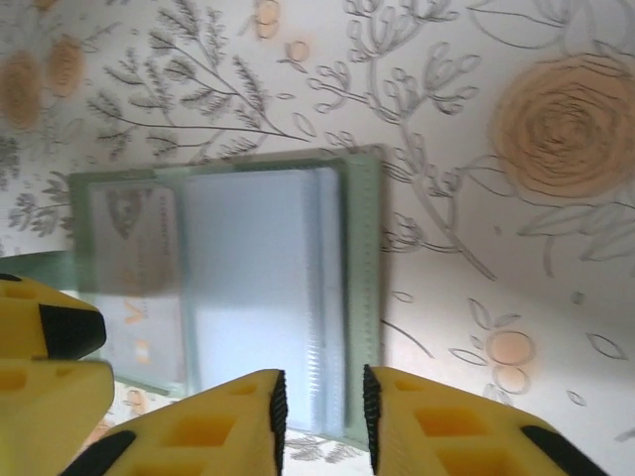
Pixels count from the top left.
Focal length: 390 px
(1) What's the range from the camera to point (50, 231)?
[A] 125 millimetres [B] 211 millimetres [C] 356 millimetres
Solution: [B] 211 millimetres
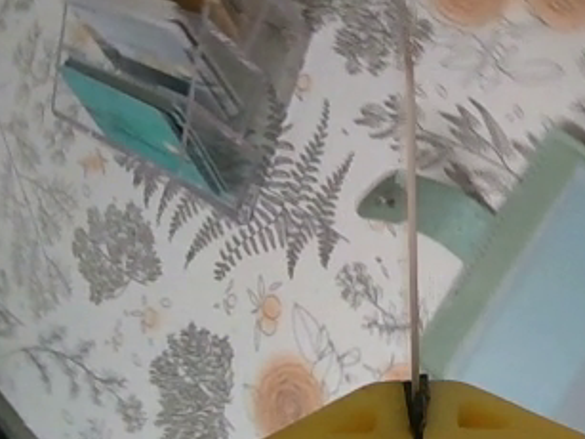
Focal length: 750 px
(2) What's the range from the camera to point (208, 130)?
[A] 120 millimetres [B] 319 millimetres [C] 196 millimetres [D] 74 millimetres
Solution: [B] 319 millimetres
